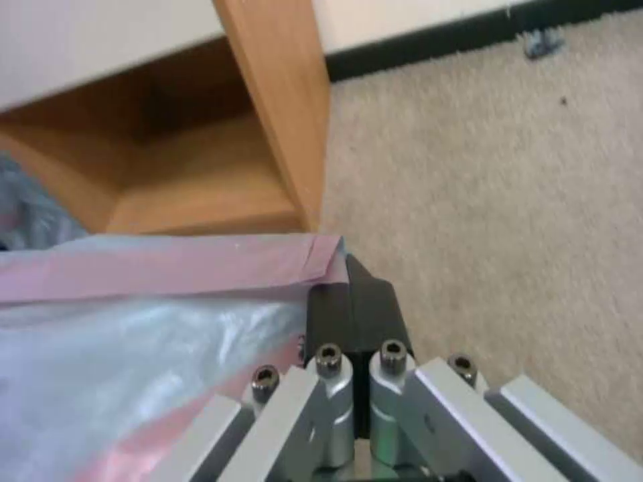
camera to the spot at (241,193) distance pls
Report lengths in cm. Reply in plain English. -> The spot at (241,193) lies at roughly 54.2cm from the camera.
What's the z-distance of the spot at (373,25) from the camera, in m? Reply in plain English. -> The distance from the camera to the spot at (373,25) is 0.693m.
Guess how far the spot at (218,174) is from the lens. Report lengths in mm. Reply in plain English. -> The range from the camera to the spot at (218,174) is 578mm.
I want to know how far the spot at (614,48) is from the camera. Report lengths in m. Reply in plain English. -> The spot at (614,48) sits 0.582m from the camera.
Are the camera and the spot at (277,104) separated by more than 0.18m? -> yes
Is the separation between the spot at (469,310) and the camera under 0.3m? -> no
